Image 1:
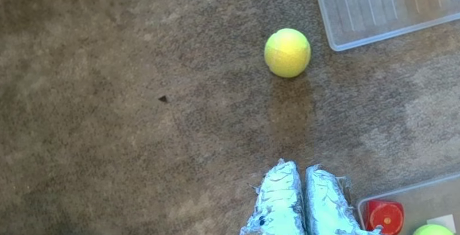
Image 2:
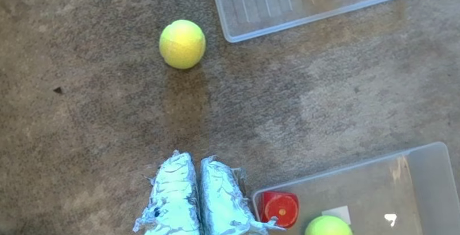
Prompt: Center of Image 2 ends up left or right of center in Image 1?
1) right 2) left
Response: 1) right

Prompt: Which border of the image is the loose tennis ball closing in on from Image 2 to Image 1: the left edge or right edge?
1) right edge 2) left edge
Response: 1) right edge

